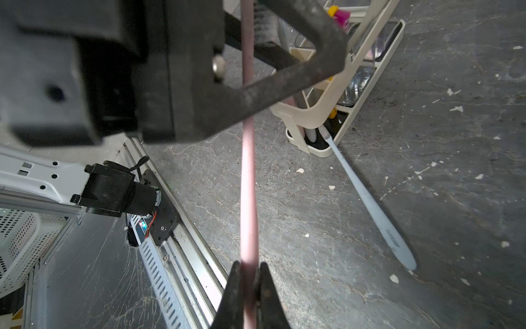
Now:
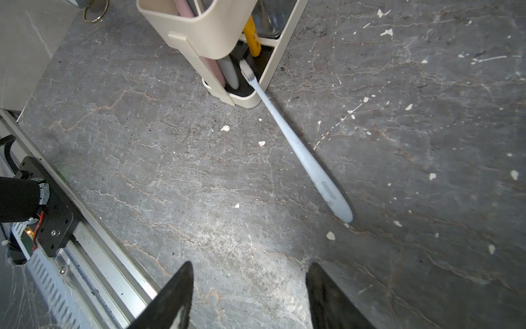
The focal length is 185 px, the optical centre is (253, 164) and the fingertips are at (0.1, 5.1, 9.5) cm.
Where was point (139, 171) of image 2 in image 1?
[227, 193]
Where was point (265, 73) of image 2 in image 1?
[339, 133]
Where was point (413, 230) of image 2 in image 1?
[482, 292]
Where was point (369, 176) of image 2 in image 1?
[436, 233]
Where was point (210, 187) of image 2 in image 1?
[284, 216]
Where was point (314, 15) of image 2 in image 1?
[385, 88]
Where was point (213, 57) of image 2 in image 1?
[307, 127]
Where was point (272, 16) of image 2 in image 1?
[348, 89]
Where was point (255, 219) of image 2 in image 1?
[323, 249]
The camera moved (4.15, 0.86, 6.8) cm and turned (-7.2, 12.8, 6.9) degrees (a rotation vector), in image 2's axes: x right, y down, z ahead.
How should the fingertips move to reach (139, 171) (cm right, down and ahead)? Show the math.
In image 1: (227, 193)
Lens distortion: small
With the camera's turn undone = (227, 193) rotated by (7.2, -12.8, -6.9) degrees = (186, 176)
Parallax in x = 186 - 139 = 47 px
Pixels from centre = 186 - 253 = -67 px
Depth = (focal length * move right - pixels from centre * move ahead) / parallax = (185 * 4.15 - (-67) * 6.8) / 47 = (767.75 - (-455.6)) / 47 = 1223.35 / 47 = 26.0 cm
Right of the camera ~ -16.0 cm
Down from the camera ~ 0.8 cm
From the fingertips = (right, down, depth) - fingertips = (-16.0, 0.8, 26.0) - (0.1, 5.1, 9.5) = (-16.1, -4.3, 16.5) cm
Between the fingers? no
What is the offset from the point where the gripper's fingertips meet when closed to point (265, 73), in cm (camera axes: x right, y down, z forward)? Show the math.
In image 1: (339, 133)
Lens distortion: small, but non-square pixels can throw off triangulation
Depth by eye ~ 21.1 cm
Right of the camera ~ 1.4 cm
Down from the camera ~ -9.7 cm
From the fingertips = (right, down, depth) - fingertips = (1.4, -9.7, 21.1) - (0.1, 5.1, 9.5) = (1.3, -14.8, 11.6) cm
Between the fingers? no
